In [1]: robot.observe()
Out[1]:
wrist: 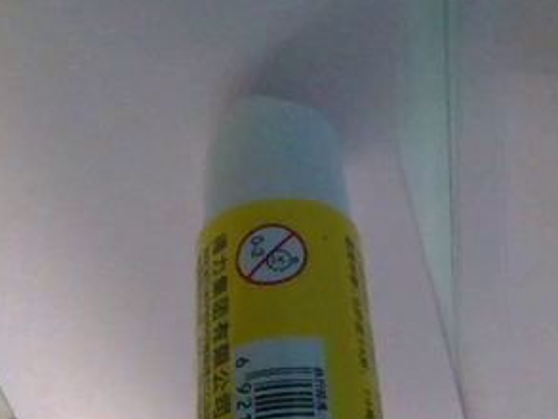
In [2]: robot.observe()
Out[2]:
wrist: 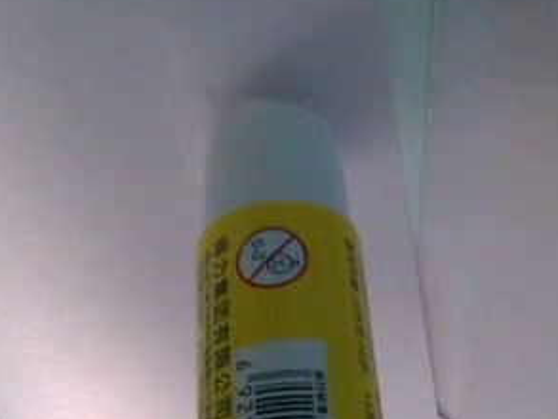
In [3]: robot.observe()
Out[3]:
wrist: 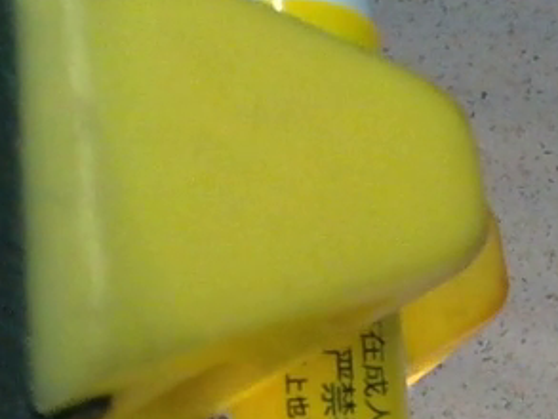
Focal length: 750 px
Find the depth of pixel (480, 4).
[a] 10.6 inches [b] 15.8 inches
b
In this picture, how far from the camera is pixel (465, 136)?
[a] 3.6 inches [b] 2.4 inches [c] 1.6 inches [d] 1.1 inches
b
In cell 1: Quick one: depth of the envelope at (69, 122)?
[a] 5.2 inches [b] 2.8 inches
a
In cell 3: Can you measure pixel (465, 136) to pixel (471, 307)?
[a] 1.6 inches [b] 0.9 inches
a
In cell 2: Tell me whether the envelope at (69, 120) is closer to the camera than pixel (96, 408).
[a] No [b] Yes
b
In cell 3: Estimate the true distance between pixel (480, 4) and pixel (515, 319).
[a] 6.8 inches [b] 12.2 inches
a
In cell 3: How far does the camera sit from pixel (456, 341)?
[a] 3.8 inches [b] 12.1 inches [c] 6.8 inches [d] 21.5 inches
a
